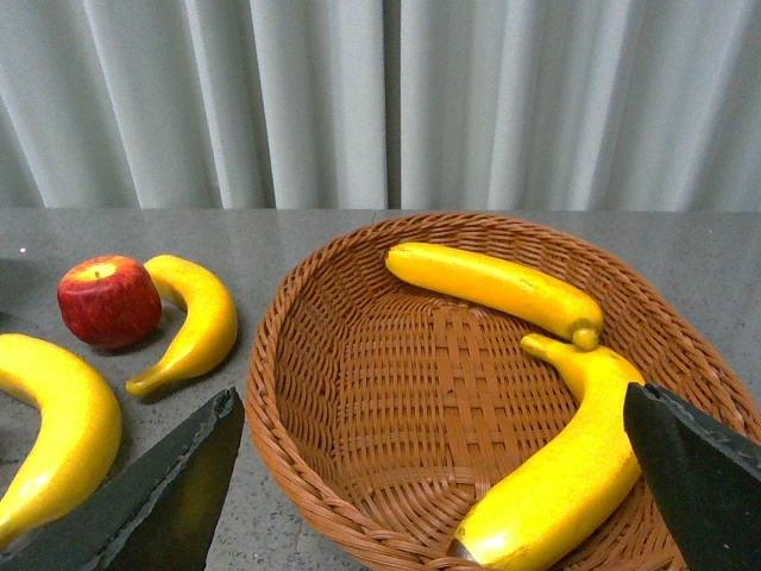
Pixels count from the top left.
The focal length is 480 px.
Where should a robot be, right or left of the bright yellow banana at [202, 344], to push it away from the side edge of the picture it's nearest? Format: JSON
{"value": "left"}
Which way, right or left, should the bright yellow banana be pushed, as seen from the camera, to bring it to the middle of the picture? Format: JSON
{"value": "right"}
